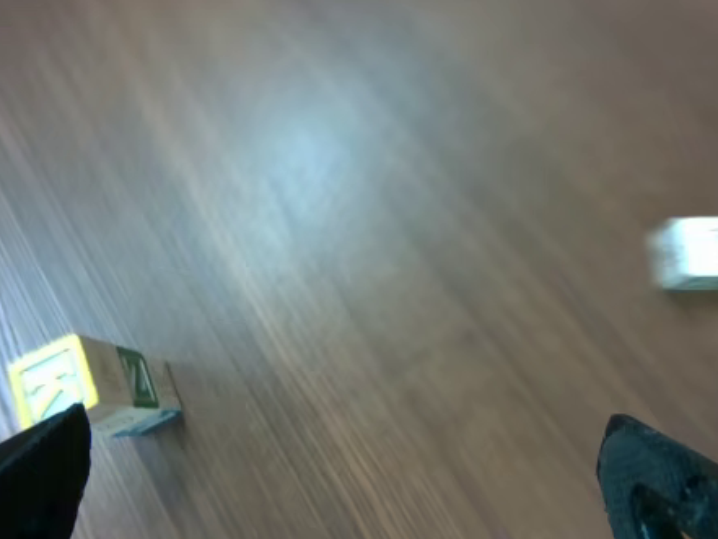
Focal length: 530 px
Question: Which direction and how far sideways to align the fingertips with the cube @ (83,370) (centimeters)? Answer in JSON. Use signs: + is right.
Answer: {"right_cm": -9.9}

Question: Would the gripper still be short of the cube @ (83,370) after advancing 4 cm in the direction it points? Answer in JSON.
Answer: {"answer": true}

